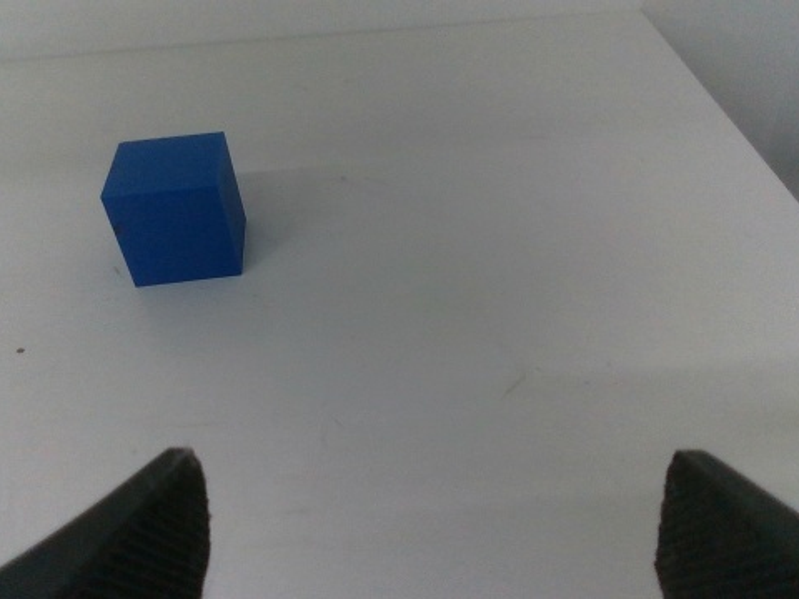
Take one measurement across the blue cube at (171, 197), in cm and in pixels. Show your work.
Actual size ≈ 6.9 cm
Edge pixels: (165, 139), (181, 279)
Apparent size = sqrt((181 - 165)^2 + (279 - 139)^2) = 141 px
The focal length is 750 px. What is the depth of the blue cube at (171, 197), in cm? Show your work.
Distance = focal length * actual size / apparent size = 750 * 6.9 / 141 = 36.7 cm
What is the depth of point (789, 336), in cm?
31.7
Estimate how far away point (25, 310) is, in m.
0.360
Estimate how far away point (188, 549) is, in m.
0.106
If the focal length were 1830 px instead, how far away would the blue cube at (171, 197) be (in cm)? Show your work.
Distance = focal length * actual size / apparent size = 1830 * 6.9 / 141 = 89.6 cm
